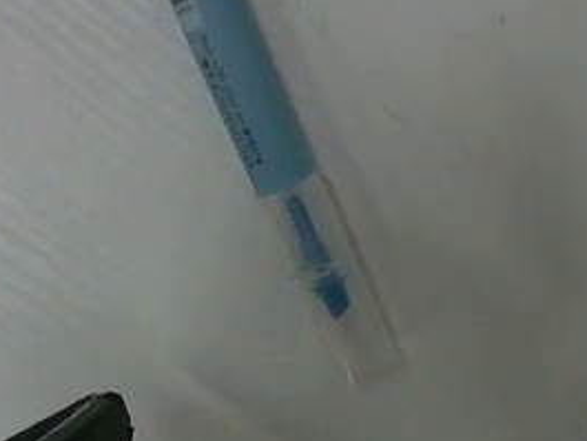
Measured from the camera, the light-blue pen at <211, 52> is 14.7 centimetres away.
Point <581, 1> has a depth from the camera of 14.4 centimetres.
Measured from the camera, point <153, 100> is 15.5 centimetres away.
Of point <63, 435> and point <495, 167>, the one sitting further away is point <495, 167>.
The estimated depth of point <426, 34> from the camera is 14.8 centimetres.
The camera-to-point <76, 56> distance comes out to 15.4 centimetres.
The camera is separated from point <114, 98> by 15.5 centimetres.
